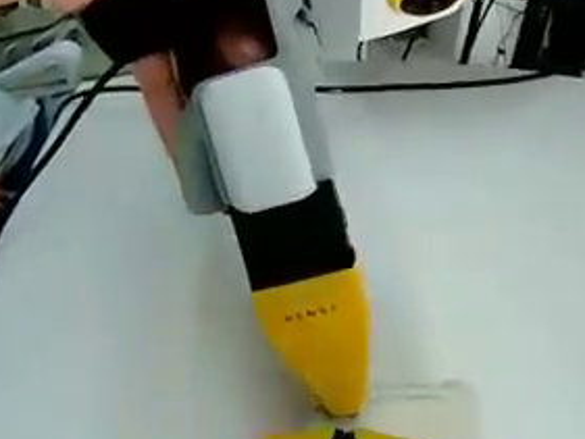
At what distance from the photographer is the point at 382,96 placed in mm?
323

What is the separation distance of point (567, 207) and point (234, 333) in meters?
0.214

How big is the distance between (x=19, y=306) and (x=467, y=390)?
0.707 feet

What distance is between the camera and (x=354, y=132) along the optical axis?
0.288 meters

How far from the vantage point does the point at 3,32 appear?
89.24 inches

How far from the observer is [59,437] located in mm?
146

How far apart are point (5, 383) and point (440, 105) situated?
335 millimetres

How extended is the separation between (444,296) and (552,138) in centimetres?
19.1

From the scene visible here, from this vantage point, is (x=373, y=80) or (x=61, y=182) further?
(x=373, y=80)

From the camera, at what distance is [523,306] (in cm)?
18.8

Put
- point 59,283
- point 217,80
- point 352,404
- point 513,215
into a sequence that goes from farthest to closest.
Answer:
point 513,215 → point 59,283 → point 352,404 → point 217,80

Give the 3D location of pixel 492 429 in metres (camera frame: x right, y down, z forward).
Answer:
(0.078, 0.084, 0.147)

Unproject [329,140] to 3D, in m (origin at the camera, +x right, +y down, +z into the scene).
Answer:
(0.024, -0.051, 0.281)

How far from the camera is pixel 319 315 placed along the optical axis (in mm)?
104

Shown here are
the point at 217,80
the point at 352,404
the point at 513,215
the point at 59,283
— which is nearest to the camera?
the point at 217,80

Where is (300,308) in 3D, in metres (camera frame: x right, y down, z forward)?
(0.002, 0.021, 0.103)

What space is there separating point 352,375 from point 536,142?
260 millimetres

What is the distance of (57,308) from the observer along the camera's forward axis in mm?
191

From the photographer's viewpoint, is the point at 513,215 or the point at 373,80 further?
the point at 373,80

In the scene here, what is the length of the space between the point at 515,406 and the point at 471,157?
171 millimetres

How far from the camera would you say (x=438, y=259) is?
21.0 centimetres

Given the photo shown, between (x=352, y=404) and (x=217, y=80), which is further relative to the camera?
(x=352, y=404)

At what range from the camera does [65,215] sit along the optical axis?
0.235 m
